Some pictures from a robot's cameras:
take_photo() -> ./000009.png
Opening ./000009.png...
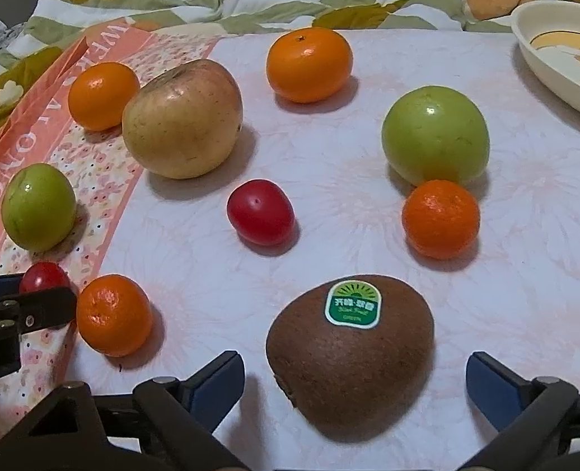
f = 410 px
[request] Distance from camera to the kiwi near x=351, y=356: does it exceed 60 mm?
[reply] yes
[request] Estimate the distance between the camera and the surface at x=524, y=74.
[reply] The depth of the surface at x=524, y=74 is 270 mm.
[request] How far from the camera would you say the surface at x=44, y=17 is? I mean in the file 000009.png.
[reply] The estimated depth of the surface at x=44, y=17 from the camera is 888 mm.
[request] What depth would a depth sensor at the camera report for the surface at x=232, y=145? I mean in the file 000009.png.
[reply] The depth of the surface at x=232, y=145 is 238 mm.
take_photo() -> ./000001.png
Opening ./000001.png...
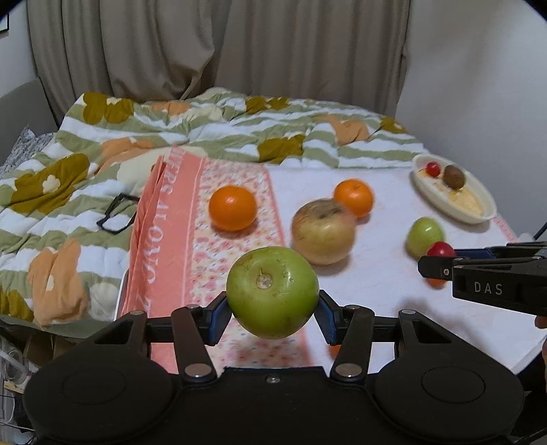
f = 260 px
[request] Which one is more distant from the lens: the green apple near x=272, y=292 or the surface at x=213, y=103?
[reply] Of the pair the green apple near x=272, y=292 and the surface at x=213, y=103, the one farther out is the surface at x=213, y=103.
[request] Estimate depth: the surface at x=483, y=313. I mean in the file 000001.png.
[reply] Measured from the camera, the surface at x=483, y=313 is 243 mm away.
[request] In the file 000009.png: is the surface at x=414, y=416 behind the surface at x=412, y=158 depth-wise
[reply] no
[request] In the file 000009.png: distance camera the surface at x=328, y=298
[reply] Measured from the camera, the surface at x=328, y=298 is 141 mm away.
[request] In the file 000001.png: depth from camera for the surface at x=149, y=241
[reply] The surface at x=149, y=241 appears at a camera distance of 281 mm.
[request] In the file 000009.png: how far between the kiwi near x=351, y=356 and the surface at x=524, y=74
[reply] The estimated distance from the surface at x=524, y=74 to the kiwi near x=351, y=356 is 269 mm.
